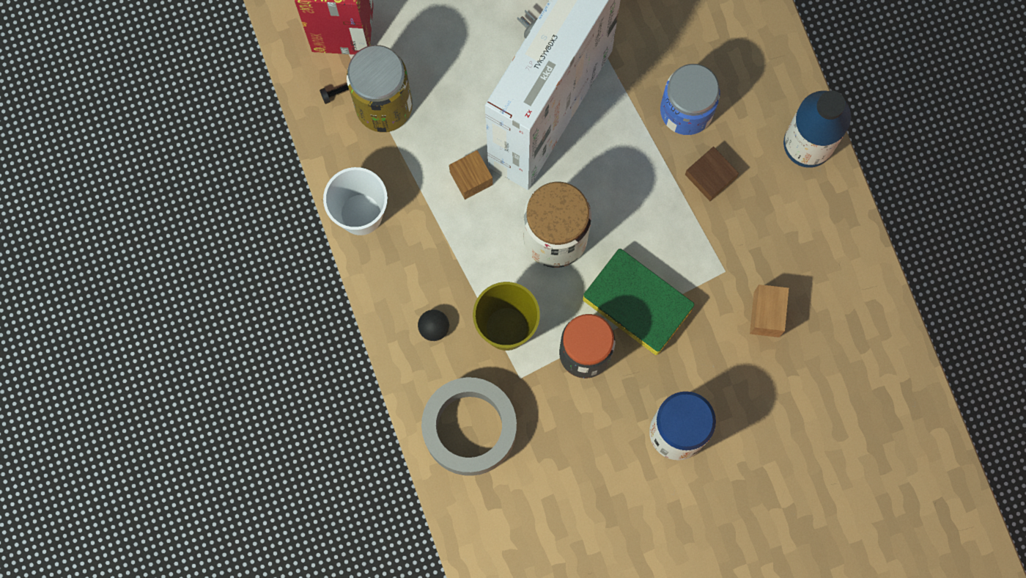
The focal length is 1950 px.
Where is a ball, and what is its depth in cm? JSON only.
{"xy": [433, 325], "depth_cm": 226.0}
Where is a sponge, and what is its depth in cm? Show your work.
Position in the image: (637, 301)
Endpoints: (600, 273), (675, 329)
Size in pixels = √((675 − 600)² + (329 − 273)²) = 94 px
True size ≈ 11.0 cm
Depth = focal length × true size ÷ size in pixels = 1950 × 11.0 ÷ 94 = 228.2 cm
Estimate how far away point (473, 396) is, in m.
2.28
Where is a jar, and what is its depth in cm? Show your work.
Position in the image: (556, 224)
Endpoints: (523, 224), (590, 224)
Size in pixels = 590 − 523 = 67 px
True size ≈ 7.5 cm
Depth = focal length × true size ÷ size in pixels = 1950 × 7.5 ÷ 67 = 218.3 cm
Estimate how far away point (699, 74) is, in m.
2.25
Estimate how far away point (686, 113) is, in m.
2.25
